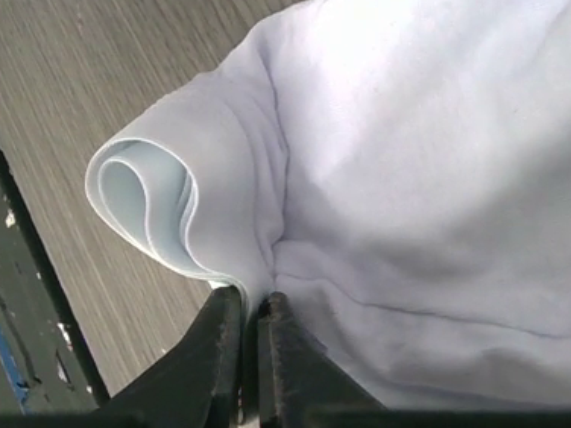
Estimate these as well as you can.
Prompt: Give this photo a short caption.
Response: Gripper pinching white fabric

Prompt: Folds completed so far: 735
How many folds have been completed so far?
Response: So far, 735 folds have been completed.

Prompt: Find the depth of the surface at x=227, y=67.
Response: The camera is 157 mm from the surface at x=227, y=67.

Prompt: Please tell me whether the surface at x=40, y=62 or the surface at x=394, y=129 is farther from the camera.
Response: The surface at x=40, y=62, I'd say.

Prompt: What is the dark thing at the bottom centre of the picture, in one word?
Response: Gripper

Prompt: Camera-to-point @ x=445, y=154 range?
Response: The point @ x=445, y=154 sits about 121 mm away.

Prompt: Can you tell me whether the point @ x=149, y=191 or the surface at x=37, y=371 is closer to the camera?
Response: The point @ x=149, y=191, I think.

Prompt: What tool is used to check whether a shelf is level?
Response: A spirit level

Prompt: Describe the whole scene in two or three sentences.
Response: A dark gripper is pinching a piece of white cloth, which folds over into loops on the left and spreads out to the right. The cloth is over a grey-brown surface with a wood grain. A dark, worn surface with pale and blue marks shows at the lower left.

